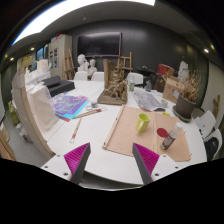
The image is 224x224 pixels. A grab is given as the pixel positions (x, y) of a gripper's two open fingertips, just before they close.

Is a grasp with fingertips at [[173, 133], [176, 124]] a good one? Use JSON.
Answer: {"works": true}

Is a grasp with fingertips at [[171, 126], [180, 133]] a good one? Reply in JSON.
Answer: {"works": true}

